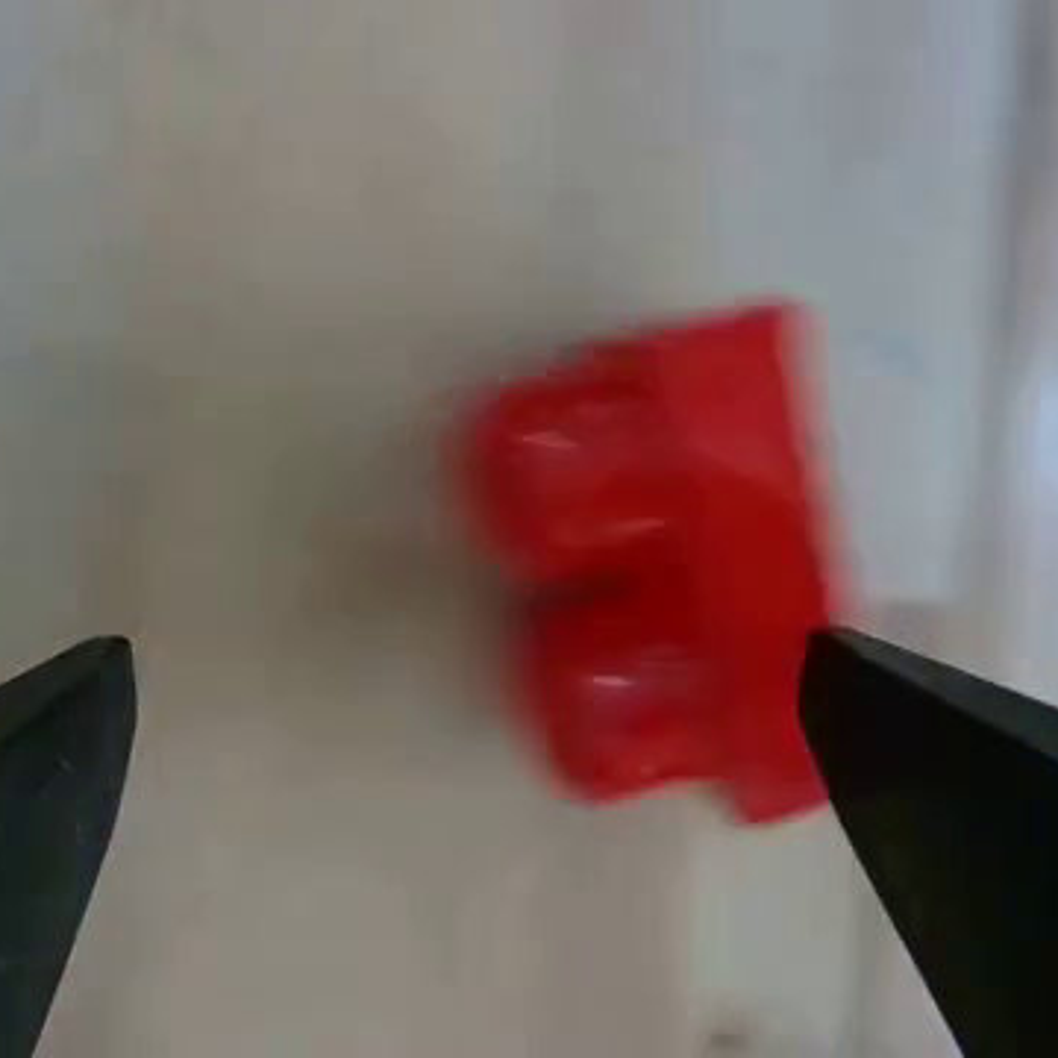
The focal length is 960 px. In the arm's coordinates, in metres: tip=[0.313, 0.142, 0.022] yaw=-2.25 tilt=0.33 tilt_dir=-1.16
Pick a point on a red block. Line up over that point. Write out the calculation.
Red block: at (656, 556)
Where the gripper would land: (442, 636)
Gap right in the picture: about 0.022 m
Gap up in the picture: about 0.014 m
Picture right, in the arm's axes = (cos(yaw), sin(yaw)) = (cos(-2.25), sin(-2.25)) = (-0.628, -0.778)
Picture up, in the arm's axes = (-sin(yaw), cos(yaw)) = (0.778, -0.628)
Move = gap right * picture right + gap up * picture up = 0.022 * (-0.628, -0.778) + 0.014 * (0.778, -0.628) = (-0.003, -0.026) m
Goal = tip + move = (0.313, 0.142) + (-0.003, -0.026) = (0.310, 0.116) m
Distance to move = sqrt((-0.003)^2 + (-0.026)^2) = 0.026 m
Already lined up (within 0.02 m)? 0.026 >= 0.02, so no
